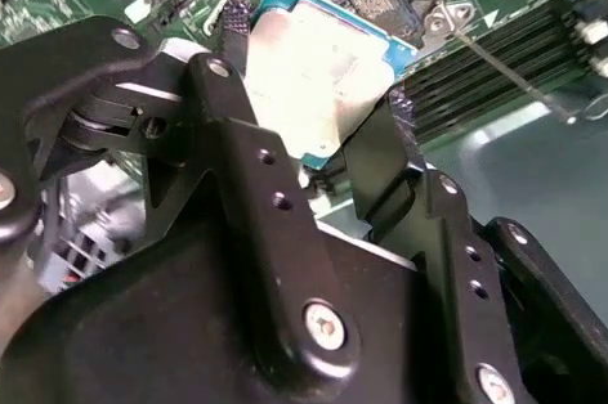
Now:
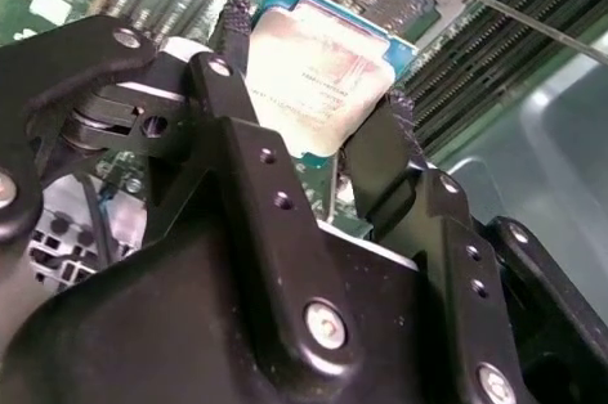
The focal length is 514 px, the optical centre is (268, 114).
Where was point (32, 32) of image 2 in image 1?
out of view
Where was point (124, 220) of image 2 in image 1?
hidden
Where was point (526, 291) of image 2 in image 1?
on the gripper
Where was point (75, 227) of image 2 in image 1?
hidden
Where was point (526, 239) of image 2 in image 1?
on the gripper
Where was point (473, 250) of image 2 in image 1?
on the gripper
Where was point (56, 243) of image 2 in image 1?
out of view
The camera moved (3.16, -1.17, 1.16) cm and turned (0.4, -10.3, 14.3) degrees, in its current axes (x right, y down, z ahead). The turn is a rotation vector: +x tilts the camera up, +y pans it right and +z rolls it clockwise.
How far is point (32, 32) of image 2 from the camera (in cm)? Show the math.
In image 1: out of view, so can't triangulate
Estimated depth ≈ 21.6 cm
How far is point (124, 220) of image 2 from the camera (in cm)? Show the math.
In image 1: hidden, so can't triangulate
Estimated depth ≈ 30.2 cm
